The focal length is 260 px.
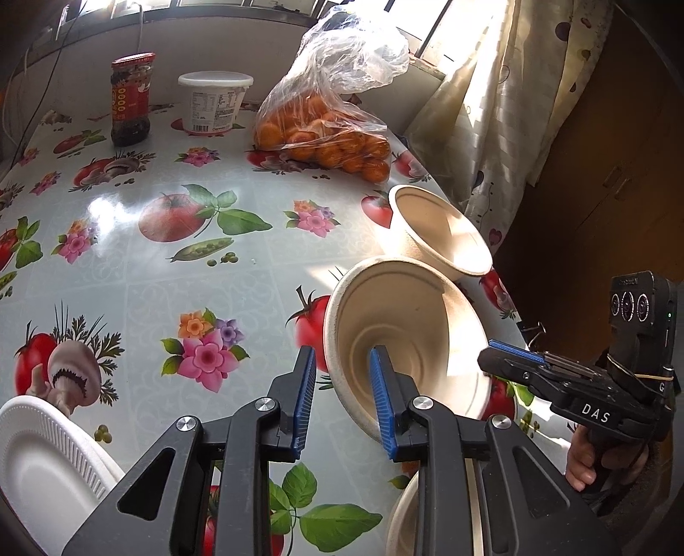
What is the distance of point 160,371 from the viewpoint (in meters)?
0.132

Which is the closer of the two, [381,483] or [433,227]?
[381,483]

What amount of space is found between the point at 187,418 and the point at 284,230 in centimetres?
20.0

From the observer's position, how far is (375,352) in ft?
0.374

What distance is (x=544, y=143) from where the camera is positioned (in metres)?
0.578

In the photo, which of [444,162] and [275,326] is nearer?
[275,326]

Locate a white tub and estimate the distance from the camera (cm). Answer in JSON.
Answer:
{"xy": [216, 103], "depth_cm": 26.9}

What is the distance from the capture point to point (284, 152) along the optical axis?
0.315 m

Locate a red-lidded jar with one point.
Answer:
(131, 99)

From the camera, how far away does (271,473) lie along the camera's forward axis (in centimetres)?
12.2

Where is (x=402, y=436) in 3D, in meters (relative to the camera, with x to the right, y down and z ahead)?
(0.018, 0.044, 0.067)

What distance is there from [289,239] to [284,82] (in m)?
0.225

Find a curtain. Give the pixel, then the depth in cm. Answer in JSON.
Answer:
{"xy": [500, 128], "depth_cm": 40.9}

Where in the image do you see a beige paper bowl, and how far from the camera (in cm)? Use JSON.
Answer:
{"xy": [411, 338], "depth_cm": 20.0}

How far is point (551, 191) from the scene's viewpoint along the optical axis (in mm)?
646

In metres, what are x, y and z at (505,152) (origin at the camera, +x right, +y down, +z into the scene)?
(0.361, -0.292, 0.434)

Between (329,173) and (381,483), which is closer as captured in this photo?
(381,483)

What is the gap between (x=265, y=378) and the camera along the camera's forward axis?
0.516 ft

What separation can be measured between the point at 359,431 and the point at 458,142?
0.633 m

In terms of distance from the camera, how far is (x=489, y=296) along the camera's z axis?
301 mm

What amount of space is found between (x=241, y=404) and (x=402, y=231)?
188 mm
